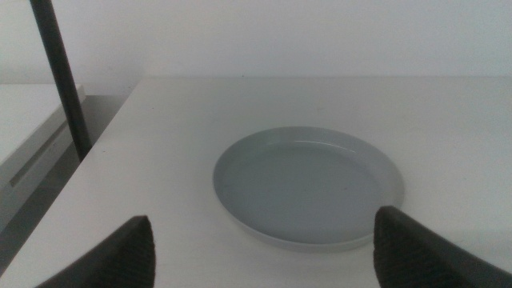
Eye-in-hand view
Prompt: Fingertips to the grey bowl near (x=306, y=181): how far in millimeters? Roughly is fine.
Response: 270

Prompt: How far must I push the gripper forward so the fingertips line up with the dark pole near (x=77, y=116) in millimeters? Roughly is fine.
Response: 298

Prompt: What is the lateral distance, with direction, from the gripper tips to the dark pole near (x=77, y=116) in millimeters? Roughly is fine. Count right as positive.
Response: -207

